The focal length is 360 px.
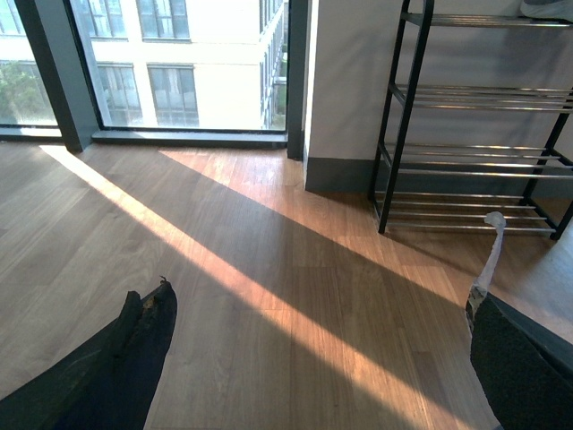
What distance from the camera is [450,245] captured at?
3.042 feet

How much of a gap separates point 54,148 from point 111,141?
237 millimetres

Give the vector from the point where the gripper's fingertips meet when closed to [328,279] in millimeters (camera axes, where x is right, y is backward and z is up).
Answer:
(88, -720, -115)

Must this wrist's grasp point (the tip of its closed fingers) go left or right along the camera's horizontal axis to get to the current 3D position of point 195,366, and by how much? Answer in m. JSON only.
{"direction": "left", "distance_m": 0.172}

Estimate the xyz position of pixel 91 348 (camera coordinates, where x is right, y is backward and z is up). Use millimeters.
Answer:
(-40, -73, -26)

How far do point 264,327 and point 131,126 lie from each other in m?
1.19

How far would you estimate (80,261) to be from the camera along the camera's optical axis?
0.87m

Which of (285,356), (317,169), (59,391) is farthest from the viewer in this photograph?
(317,169)

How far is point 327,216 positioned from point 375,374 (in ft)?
1.64

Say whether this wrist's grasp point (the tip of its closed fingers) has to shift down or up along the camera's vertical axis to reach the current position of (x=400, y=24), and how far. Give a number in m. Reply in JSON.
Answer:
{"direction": "up", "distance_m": 0.485}

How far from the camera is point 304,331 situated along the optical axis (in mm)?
704

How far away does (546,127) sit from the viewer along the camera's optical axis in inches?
40.15

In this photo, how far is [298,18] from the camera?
114.2 cm

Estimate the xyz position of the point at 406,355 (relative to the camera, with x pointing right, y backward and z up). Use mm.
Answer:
(226, -664, -253)

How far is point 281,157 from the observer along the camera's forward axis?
1.39 m

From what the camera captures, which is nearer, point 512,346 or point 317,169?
point 512,346

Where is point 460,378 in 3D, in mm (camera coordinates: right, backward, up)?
(308, -625, -280)

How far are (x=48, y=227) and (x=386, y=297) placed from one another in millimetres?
922

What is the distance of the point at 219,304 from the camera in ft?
2.49

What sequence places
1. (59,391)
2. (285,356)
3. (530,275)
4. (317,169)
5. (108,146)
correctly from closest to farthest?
(59,391), (285,356), (530,275), (317,169), (108,146)

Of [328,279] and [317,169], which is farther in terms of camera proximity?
[317,169]

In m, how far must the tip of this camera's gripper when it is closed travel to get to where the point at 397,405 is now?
0.59

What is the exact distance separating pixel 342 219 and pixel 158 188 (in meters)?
0.61

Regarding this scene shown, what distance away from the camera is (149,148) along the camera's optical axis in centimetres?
145.8

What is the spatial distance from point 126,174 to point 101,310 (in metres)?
0.65

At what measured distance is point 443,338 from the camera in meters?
0.69

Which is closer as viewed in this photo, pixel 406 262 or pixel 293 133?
pixel 406 262
